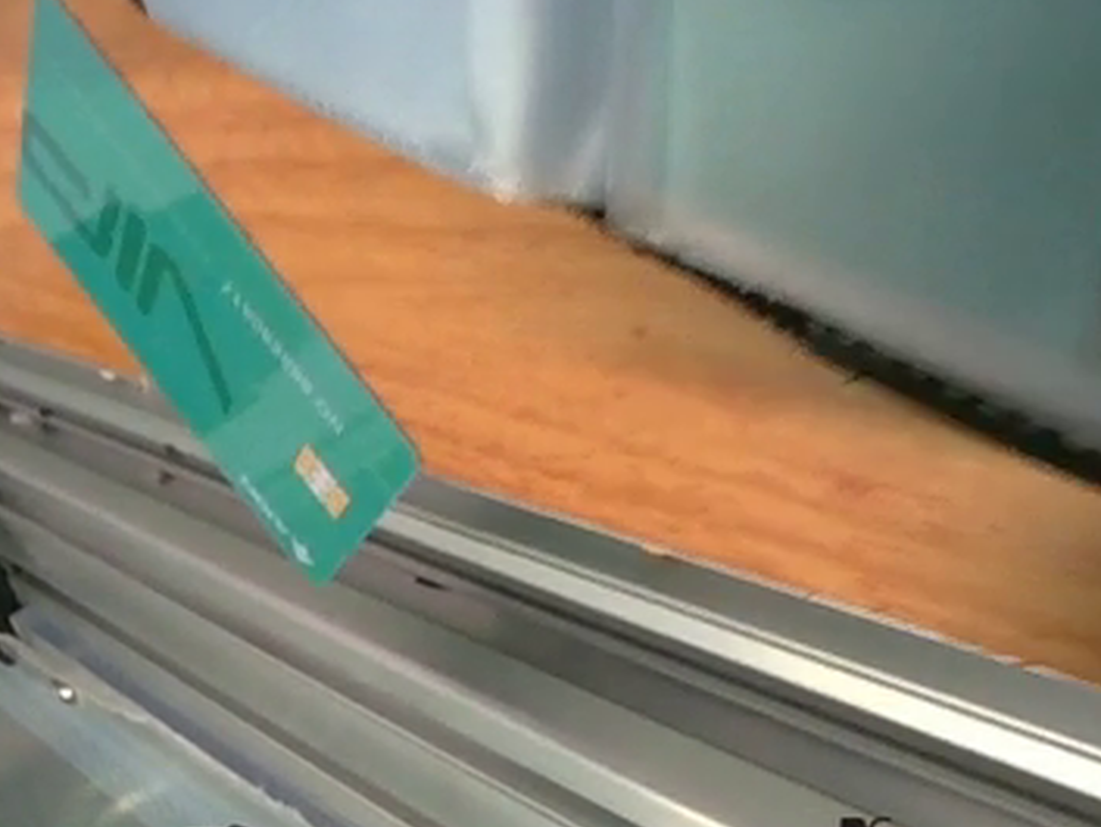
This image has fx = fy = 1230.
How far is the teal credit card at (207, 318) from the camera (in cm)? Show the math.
Real size ≈ 8.6 cm
Edges: (27, 91), (372, 526)
Size in pixels = √((372 − 27)² + (526 − 91)²) = 555 px
Depth = focal length × real size ÷ size in pixels = 1230 × 8.6 ÷ 555 = 19.1 cm
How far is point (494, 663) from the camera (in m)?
0.187
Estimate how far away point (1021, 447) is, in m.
0.096
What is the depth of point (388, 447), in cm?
16.5
